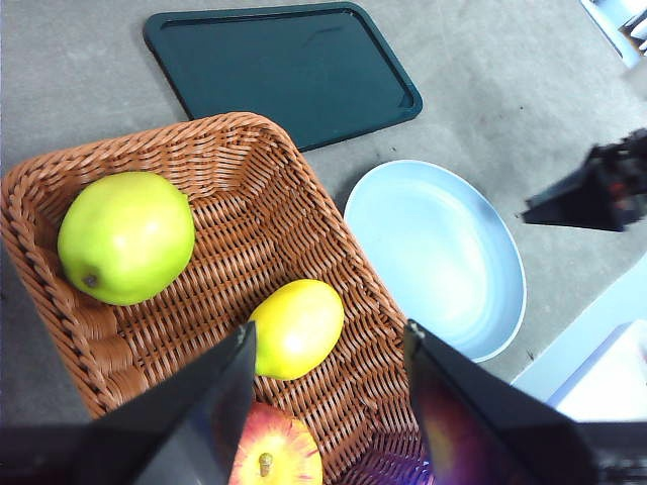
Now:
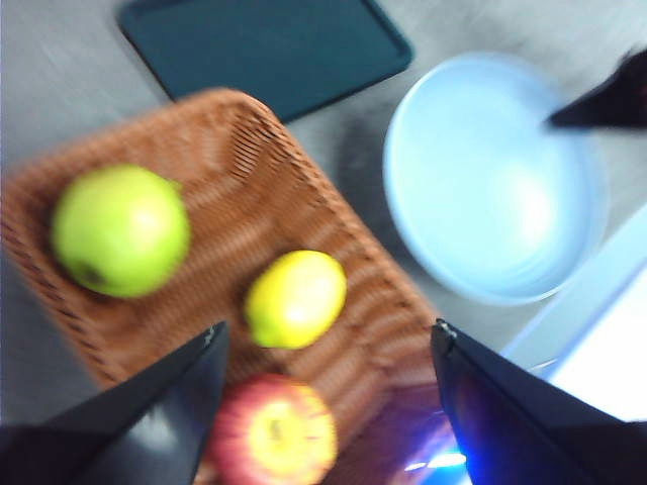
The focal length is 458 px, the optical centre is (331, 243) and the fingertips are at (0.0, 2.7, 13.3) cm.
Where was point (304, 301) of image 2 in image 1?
[306, 330]
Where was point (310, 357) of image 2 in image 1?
[302, 390]
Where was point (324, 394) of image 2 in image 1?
[313, 432]
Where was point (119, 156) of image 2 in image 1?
[134, 161]
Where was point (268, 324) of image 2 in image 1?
[265, 351]
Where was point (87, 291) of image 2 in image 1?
[83, 295]
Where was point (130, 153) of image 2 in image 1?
[146, 160]
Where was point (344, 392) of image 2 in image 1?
[331, 432]
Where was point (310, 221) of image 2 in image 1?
[315, 250]
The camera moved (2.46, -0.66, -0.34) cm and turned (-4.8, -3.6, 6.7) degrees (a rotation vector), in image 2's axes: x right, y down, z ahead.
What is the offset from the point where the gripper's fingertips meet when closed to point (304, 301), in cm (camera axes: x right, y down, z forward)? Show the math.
Same point in image 1: (306, 330)
Lens distortion: small
With the camera's turn undone = (306, 330) rotated by (4.8, 3.6, -6.7) degrees = (343, 291)
Shift in x = 343 - 304 = 39 px
Pixels from centre = 343 - 331 = 12 px
Depth = (focal length * move right - pixels from centre * move ahead) / shift = (458 * 2.46 - 12 * (-0.34)) / 39 = (1126.68 - (-4.08)) / 39 = 1130.76 / 39 = 29.0 cm
Right of the camera = (x - centre x) * depth / focal length = (304 - 331) * 29.0 / 458 = -1.7 cm
Down from the camera = (y - centre y) * depth / focal length = (301 - 243) * 29.0 / 458 = 3.7 cm
From the fingertips = (right, down, depth) - fingertips = (-1.7, 3.7, 29.0) - (0.0, 2.7, 13.3) = (-1.7, 1.0, 15.7) cm
If I closed now, would that point be between the fingertips? no
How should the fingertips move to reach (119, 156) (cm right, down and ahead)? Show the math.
Same point in image 1: (134, 161)
Lens distortion: small
With the camera's turn undone = (134, 161) rotated by (4.8, 3.6, -6.7) degrees = (154, 145)
Shift in x = 154 - 119 = 35 px
Pixels from centre = 154 - 331 = -177 px
Depth = (focal length * move right - pixels from centre * move ahead) / shift = (458 * 2.46 - (-177) * (-0.34)) / 35 = (1126.68 - 60.18) / 35 = 1066.5 / 35 = 30.5 cm
Right of the camera ~ -14.0 cm
Down from the camera ~ -5.8 cm
From the fingertips = (right, down, depth) - fingertips = (-14.0, -5.8, 30.5) - (0.0, 2.7, 13.3) = (-14.0, -8.5, 17.2) cm
If I closed now, would that point be between the fingertips? no
